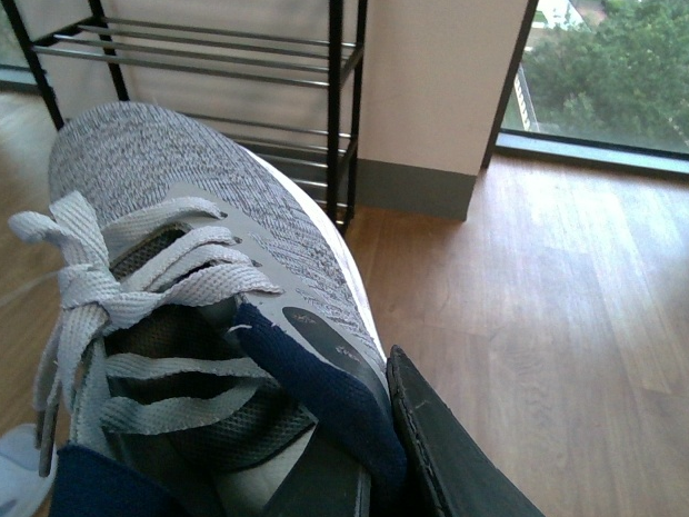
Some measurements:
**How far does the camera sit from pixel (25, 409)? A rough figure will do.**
around 0.63 meters

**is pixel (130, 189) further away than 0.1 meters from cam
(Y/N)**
Y

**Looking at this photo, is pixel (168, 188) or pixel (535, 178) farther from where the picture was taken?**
pixel (535, 178)

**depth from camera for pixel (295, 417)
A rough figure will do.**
around 0.11 meters

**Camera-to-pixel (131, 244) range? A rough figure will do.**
around 0.12 meters

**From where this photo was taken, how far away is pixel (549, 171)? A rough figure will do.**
around 1.25 meters

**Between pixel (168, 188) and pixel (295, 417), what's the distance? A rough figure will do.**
around 0.09 meters

